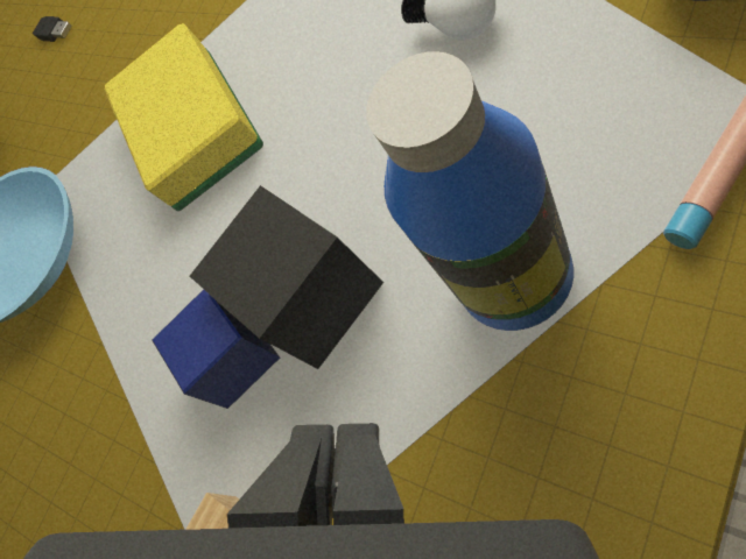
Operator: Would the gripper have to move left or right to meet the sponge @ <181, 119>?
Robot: Left!
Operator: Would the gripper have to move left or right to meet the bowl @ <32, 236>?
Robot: Left!
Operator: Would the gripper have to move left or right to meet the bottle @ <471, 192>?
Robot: Right!
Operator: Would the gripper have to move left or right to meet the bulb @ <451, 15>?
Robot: Right!
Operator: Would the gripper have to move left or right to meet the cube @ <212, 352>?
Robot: Left!
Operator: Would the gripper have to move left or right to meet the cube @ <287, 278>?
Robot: Left!
